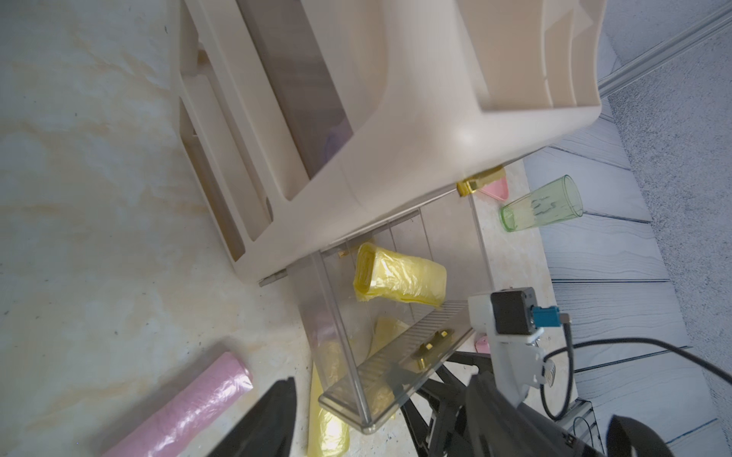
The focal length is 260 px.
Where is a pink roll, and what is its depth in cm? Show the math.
Position in the image: (164, 435)
Edges: (167, 403), (195, 436)
Apparent span = √((195 − 167)² + (436 − 403)²) = 43 px
Real span ≈ 3.0 cm
Distance from the camera = focal length × real span ÷ apparent span = 260 × 3.0 ÷ 43 = 18.1 cm
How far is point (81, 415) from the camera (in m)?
0.174
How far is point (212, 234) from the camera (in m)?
0.244
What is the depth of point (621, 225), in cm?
62.5
